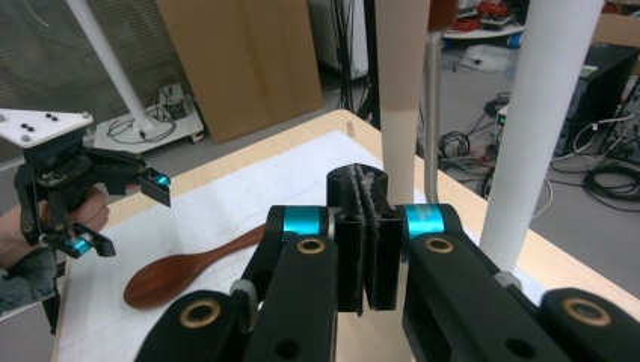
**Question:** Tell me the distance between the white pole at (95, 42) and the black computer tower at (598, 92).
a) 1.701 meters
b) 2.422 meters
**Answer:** b) 2.422 meters

